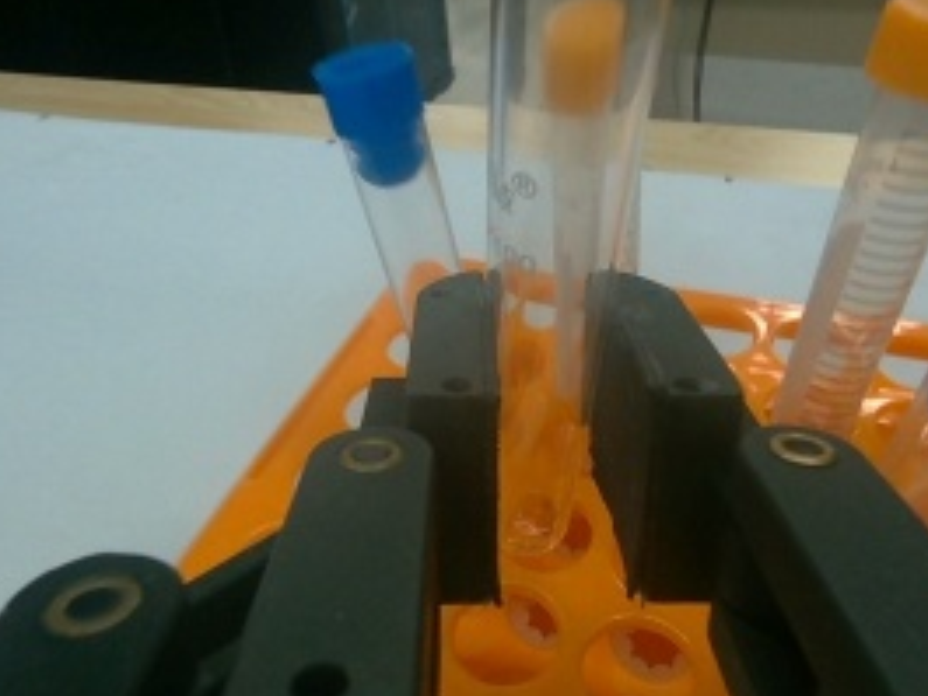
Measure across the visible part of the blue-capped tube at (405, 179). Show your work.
True size ≈ 1.4 cm
Endpoints: (361, 196), (436, 169)
Size in pixels = √((436 - 361)² + (196 - 169)²) = 80 px
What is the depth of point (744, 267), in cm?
28.6
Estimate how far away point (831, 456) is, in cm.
7.5
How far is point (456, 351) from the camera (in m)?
0.085
